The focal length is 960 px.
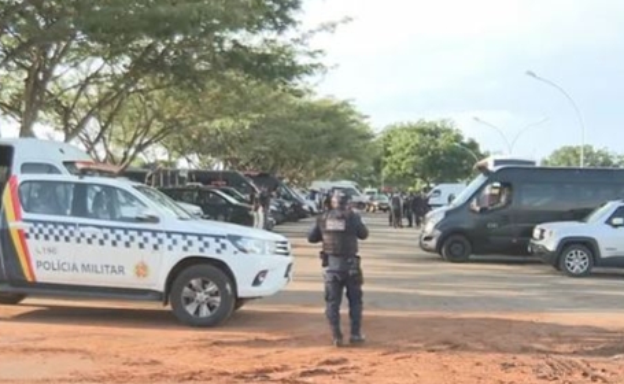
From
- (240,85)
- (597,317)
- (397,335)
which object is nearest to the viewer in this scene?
(397,335)

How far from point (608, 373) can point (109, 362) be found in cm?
462

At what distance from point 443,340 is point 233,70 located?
1638cm

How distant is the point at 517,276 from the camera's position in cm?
1920

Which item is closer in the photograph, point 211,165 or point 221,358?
point 221,358

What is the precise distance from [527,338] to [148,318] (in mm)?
4526

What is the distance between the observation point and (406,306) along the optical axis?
1356 cm

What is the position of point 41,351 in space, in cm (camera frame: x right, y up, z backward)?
(-267, -158, -939)

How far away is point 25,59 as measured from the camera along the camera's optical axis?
1010 inches

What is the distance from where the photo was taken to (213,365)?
8.86 metres

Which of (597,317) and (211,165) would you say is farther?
(211,165)

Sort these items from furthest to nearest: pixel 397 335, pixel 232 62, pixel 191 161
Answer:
pixel 191 161 > pixel 232 62 > pixel 397 335

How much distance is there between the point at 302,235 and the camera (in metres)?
33.5

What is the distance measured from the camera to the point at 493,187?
74.1 feet

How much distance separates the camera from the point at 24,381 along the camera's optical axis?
7.94 m

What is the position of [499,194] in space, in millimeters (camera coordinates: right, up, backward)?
(4382, -49, -22581)

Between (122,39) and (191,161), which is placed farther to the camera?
(191,161)

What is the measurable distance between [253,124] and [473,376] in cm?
4241

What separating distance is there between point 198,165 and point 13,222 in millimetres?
51547

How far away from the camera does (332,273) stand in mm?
10287

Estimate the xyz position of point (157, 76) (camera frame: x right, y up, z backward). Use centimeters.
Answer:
(-436, 326, -2683)

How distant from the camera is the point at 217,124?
45.3 m

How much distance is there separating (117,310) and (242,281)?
2.18 m
